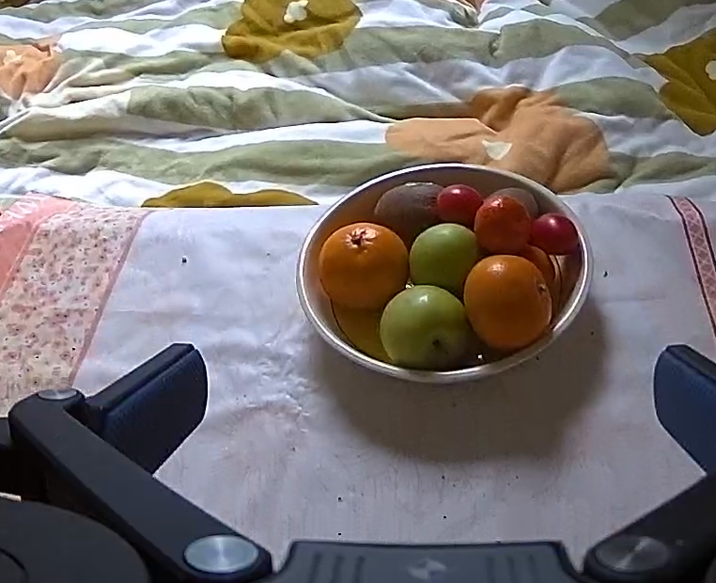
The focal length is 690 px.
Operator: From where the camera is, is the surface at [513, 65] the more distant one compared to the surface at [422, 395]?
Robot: yes
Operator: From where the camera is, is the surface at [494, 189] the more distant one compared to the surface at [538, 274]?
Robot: yes
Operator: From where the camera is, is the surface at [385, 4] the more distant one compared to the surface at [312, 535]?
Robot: yes
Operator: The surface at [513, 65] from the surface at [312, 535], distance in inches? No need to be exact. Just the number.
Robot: 31
